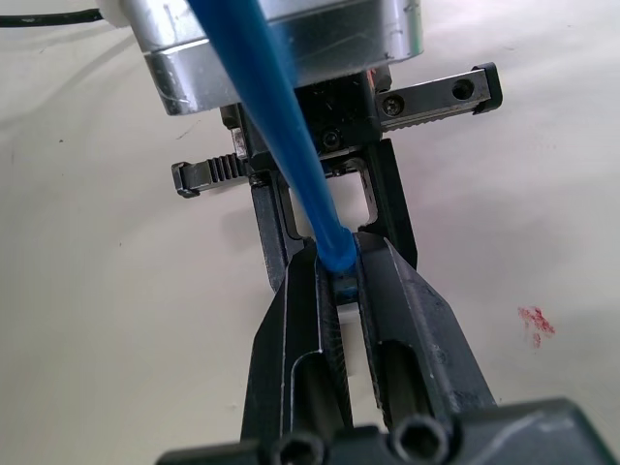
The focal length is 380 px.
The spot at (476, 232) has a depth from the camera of 14.2 centimeters.
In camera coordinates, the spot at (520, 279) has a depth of 13.7 centimeters.
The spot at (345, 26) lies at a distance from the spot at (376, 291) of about 4.6 centimeters.
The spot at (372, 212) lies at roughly 12.7 centimeters from the camera.
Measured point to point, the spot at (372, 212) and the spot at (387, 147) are 2.2 centimeters apart.
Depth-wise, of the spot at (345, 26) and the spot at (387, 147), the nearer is the spot at (345, 26).
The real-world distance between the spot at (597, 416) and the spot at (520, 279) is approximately 4.8 centimeters.
